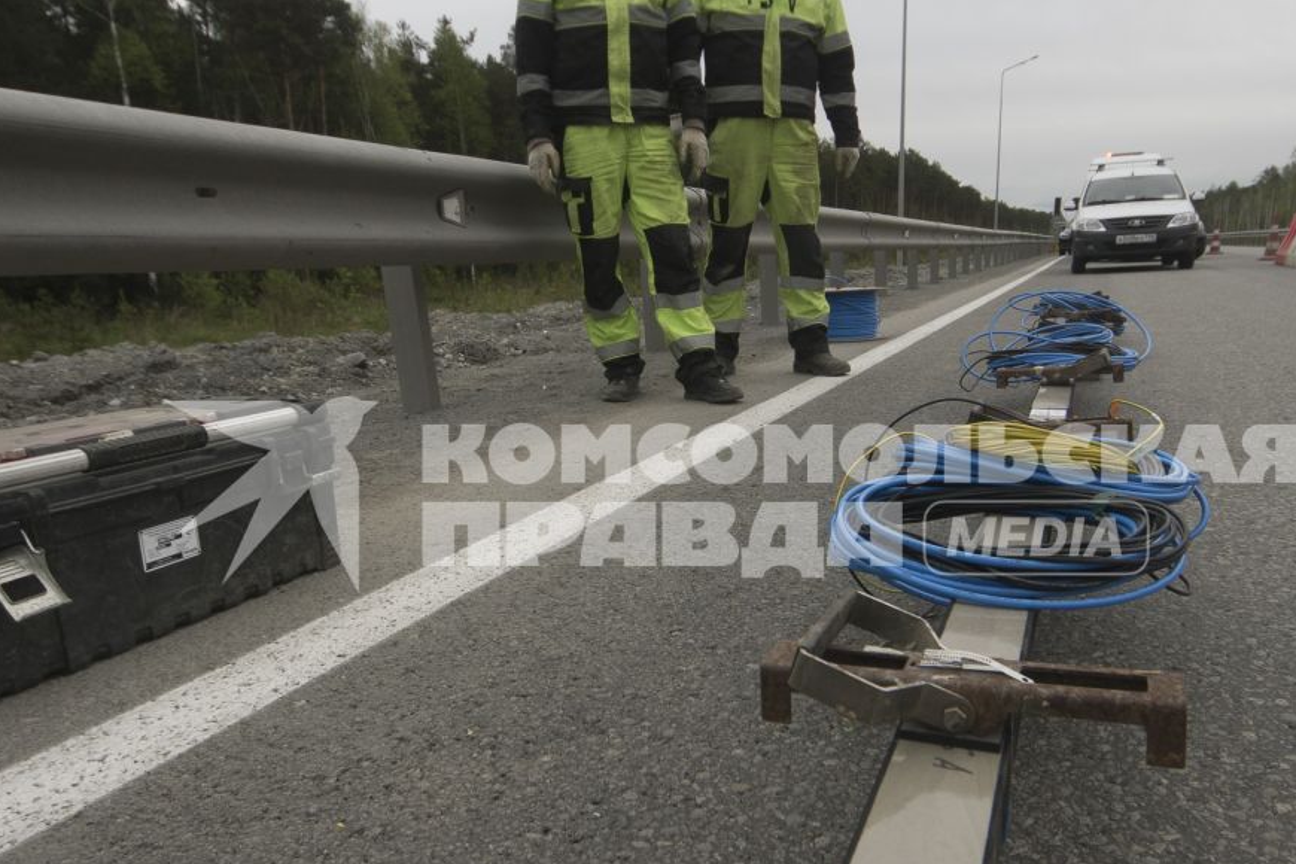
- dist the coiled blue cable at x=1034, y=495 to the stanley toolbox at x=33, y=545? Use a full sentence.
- The real-world distance between the coiled blue cable at x=1034, y=495 and the stanley toolbox at x=33, y=545 is approximately 1.15 m.
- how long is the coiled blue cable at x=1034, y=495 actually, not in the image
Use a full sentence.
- Judging from the image, the coiled blue cable at x=1034, y=495 is about 0.42 m long.
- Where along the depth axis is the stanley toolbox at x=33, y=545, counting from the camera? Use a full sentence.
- The stanley toolbox at x=33, y=545 lies at roughly 1.47 m from the camera.
